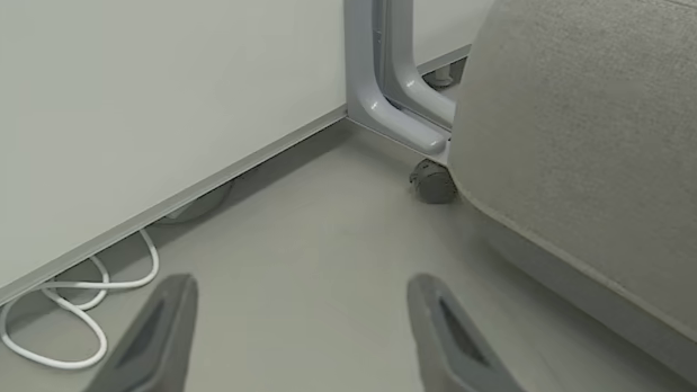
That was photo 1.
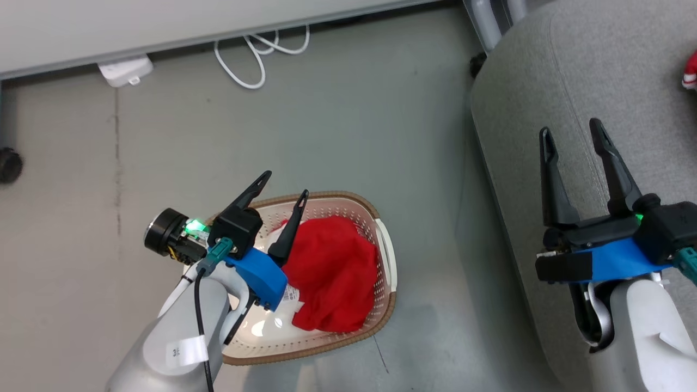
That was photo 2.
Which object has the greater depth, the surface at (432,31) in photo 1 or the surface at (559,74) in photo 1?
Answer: surface at (432,31) in photo 1
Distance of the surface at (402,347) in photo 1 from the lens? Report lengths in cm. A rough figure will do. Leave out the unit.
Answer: 57
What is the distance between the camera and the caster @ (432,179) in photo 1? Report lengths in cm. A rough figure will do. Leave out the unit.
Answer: 72
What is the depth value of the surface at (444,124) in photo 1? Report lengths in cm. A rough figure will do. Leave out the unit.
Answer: 78
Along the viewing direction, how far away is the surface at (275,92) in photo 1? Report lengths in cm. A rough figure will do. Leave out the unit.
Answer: 68
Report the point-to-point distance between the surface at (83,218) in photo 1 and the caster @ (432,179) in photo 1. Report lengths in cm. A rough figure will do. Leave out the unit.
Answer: 42
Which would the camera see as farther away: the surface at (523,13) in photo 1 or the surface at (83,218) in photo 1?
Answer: surface at (83,218) in photo 1
